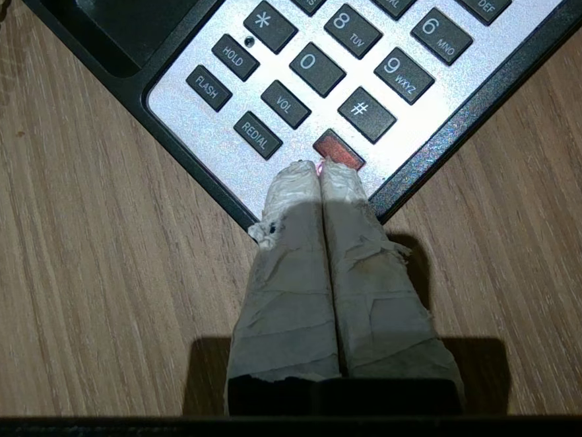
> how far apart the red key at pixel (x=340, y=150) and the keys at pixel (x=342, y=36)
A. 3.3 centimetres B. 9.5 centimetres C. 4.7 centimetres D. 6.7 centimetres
A
